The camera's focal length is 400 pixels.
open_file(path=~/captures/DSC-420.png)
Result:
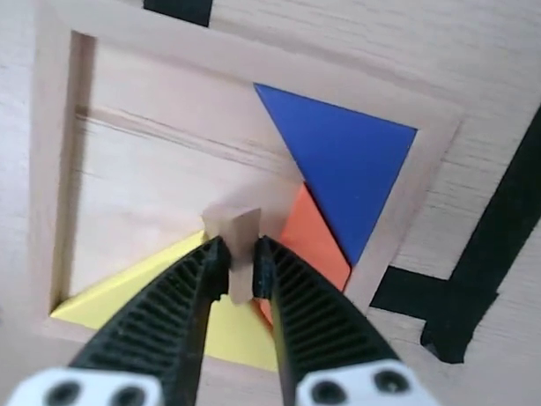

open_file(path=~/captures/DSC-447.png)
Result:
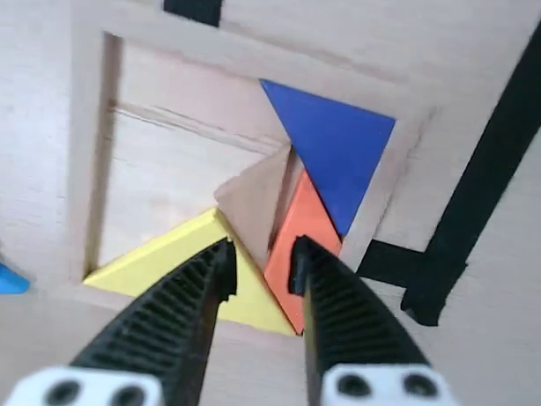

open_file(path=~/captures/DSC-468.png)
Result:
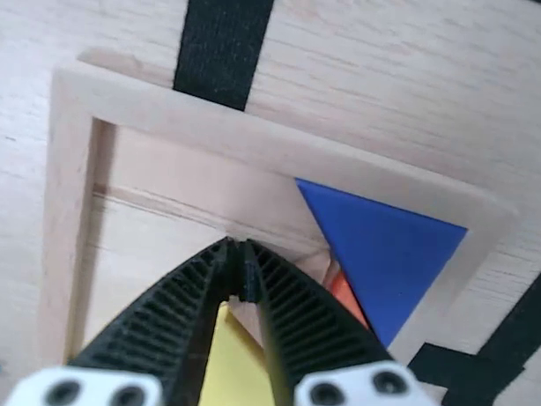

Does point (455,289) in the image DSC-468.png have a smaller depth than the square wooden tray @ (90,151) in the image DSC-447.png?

yes

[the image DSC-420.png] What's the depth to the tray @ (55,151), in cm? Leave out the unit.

12

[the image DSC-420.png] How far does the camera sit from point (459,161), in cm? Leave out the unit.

13

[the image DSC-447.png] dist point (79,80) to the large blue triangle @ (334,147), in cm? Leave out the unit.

10

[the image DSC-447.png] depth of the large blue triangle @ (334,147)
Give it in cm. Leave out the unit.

14

